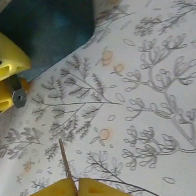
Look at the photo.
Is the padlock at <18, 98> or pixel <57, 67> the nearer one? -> the padlock at <18, 98>
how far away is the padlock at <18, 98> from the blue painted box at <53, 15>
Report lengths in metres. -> 0.076 m
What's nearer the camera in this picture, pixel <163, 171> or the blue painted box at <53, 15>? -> pixel <163, 171>
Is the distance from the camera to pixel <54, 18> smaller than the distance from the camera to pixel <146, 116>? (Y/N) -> N
